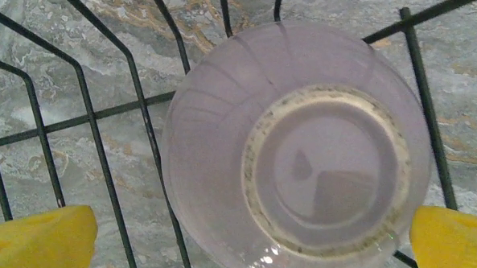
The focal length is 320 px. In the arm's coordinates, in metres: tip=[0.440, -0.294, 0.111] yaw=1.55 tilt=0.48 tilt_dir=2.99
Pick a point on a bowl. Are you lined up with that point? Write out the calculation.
Bowl: at (298, 162)
Going straight down, the gripper lands at: (252, 223)
Gap right in the image: about 0.013 m
Gap up in the image: about 0.018 m
Image right, in the arm's axes = (cos(yaw), sin(yaw)) = (cos(1.55), sin(1.55)) = (0.021, 1.000)
Image up, in the arm's axes = (-sin(yaw), cos(yaw)) = (-1.000, 0.021)
Move = gap right * image right + gap up * image up = 0.013 * (0.021, 1.000) + 0.018 * (-1.000, 0.021) = (-0.018, 0.013) m
Goal = tip + move = (0.440, -0.294) + (-0.018, 0.013) = (0.422, -0.281) m
Length of the move = sqrt((-0.018)^2 + 0.013^2) = 0.022 m
Lined up (within 0.02 m)? 0.022 >= 0.02, so no
